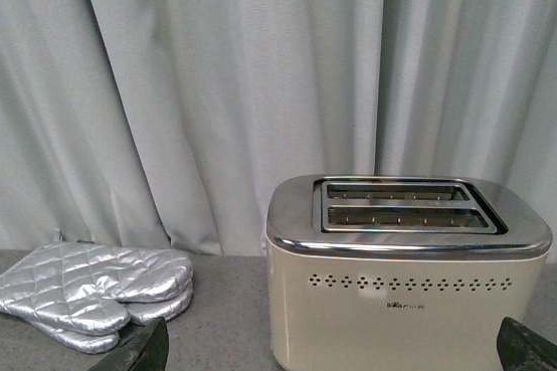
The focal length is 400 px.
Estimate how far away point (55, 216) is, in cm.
63.1
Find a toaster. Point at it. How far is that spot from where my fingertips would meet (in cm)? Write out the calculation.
Where the fingertips would meet: pixel (323, 327), depth ≈ 10.0 cm
Toaster: pixel (397, 275), depth ≈ 33.1 cm
Ahead = object depth − fingertip depth = 33.1 − 10.0 = 23.1 cm
Right of the fingertips ≈ 7.9 cm
Down from the fingertips ≈ 0.9 cm
Total distance = √(ahead² + right² + down²) = √(23.1² + 7.9² + 0.9²) = 24.4 cm
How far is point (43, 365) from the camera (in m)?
0.449
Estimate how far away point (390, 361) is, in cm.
38.6
